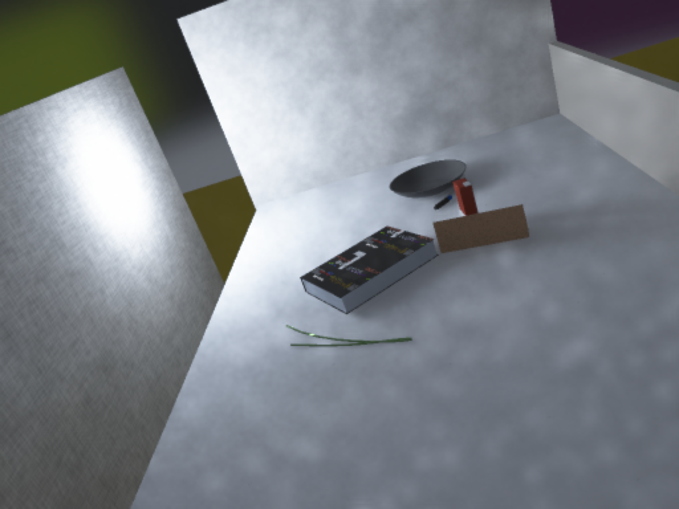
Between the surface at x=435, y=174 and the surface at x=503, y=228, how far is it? ~41cm
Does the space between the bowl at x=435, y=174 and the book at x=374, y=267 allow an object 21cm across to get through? nope
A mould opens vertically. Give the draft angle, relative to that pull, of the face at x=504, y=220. ~0°
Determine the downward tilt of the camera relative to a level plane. ~24°
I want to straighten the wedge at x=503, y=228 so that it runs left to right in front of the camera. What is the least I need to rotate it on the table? ~13°
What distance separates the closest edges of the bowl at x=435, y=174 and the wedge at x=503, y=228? ~20cm
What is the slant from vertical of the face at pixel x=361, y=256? ~90°
